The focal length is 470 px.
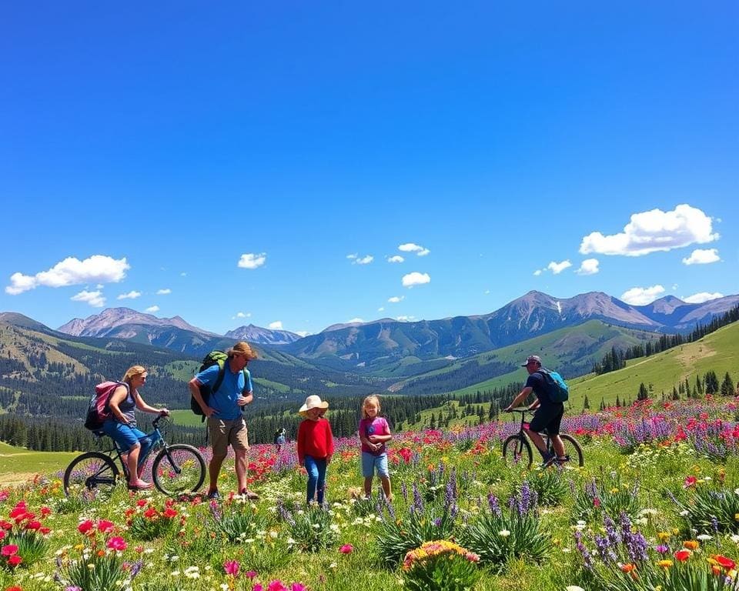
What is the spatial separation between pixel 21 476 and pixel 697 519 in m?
50.9

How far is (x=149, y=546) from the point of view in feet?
22.5

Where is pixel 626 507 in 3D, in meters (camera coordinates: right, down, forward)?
(3.52, 2.91, 6.46)

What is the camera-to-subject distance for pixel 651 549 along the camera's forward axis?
489 centimetres

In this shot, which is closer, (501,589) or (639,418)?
(501,589)

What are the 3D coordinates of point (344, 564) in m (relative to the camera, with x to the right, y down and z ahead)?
(-0.30, 3.25, 5.70)

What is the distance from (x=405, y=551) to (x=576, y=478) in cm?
496

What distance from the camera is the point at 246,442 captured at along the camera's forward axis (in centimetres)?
1012

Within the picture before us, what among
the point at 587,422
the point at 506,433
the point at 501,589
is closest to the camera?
the point at 501,589

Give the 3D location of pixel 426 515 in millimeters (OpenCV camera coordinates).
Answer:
(721, 2762, 5922)

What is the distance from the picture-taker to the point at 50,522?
8.60 metres

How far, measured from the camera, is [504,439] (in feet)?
48.5

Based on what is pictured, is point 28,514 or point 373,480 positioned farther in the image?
point 373,480

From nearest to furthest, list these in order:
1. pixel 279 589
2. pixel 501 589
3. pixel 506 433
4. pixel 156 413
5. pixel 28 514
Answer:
pixel 279 589 → pixel 501 589 → pixel 28 514 → pixel 156 413 → pixel 506 433

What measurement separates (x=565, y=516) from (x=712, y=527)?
1.97 metres

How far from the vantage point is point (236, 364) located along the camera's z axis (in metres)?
9.99

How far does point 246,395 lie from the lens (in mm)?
10508

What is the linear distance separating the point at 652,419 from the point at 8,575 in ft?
54.3

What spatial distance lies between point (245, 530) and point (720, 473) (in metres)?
7.27

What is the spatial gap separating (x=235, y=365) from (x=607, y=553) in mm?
7680

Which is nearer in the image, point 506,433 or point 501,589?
point 501,589

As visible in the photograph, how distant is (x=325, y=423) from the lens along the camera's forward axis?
9.58 metres

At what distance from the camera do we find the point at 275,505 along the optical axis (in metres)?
8.68
